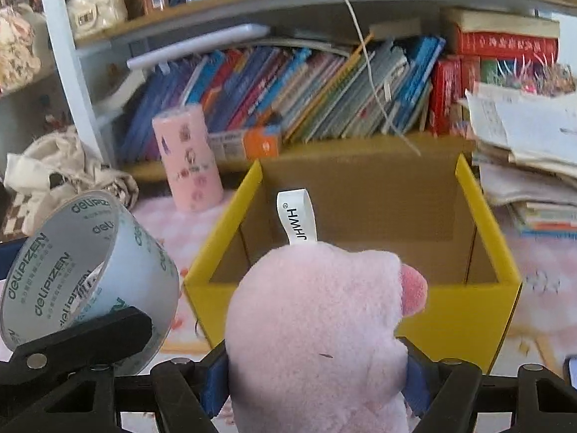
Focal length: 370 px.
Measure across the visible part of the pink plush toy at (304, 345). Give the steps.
Actual size ~ 5.9 cm
Endpoints: (225, 335), (406, 359)
Apparent size = sqrt((406 - 225)**2 + (359 - 335)**2) = 183 px
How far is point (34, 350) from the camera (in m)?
0.09
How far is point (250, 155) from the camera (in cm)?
62.4
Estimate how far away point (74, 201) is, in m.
0.15
